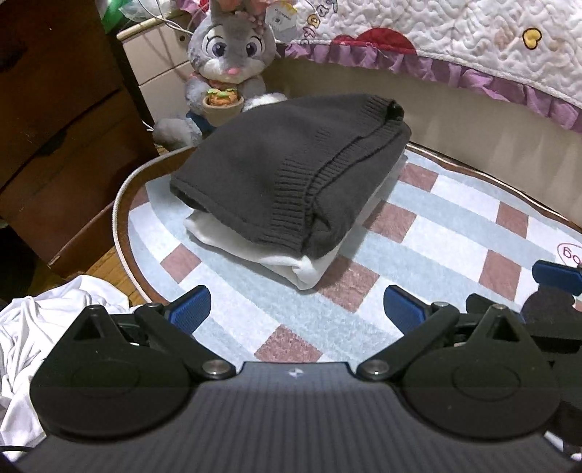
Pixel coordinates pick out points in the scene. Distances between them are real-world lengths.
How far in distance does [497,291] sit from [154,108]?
87.4 centimetres

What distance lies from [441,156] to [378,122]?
19.7cm

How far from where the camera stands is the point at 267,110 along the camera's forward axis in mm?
419

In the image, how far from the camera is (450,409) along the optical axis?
42 mm

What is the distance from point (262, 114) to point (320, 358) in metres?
0.367

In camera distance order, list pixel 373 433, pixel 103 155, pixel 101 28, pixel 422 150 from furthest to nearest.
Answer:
1. pixel 422 150
2. pixel 103 155
3. pixel 101 28
4. pixel 373 433

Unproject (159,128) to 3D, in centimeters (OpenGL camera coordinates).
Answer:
(-30.5, 21.5, -53.5)

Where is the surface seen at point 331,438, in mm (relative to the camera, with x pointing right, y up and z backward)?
(7, -43, -41)

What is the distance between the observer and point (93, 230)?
1.447 feet

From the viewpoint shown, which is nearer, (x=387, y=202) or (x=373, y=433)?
(x=373, y=433)

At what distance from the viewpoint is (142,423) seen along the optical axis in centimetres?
3.9

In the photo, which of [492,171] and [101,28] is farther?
[492,171]

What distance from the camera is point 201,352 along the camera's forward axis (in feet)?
0.225

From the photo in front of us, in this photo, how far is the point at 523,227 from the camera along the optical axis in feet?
1.157

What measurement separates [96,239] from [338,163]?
0.492 meters

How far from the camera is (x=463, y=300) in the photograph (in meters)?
0.304

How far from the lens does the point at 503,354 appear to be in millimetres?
52

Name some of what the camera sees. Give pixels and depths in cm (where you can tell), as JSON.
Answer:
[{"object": "folded white garment", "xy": [309, 271], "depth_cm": 31.9}, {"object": "plush bunny", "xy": [229, 69], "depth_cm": 49.7}, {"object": "checked rug", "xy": [418, 233], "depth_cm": 38.9}, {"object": "crumpled white garment", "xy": [36, 328]}, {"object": "folded dark grey knit sweater", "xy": [291, 171], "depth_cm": 32.4}]
